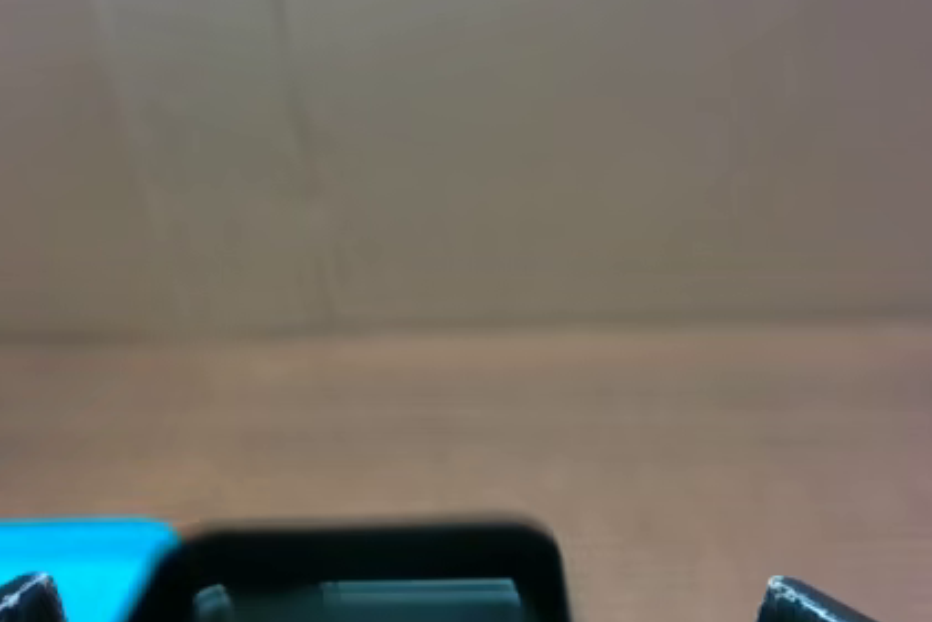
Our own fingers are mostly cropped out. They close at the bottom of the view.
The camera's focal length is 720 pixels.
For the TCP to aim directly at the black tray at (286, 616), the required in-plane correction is 58mm left and 187mm down.
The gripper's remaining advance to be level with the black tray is 188mm.
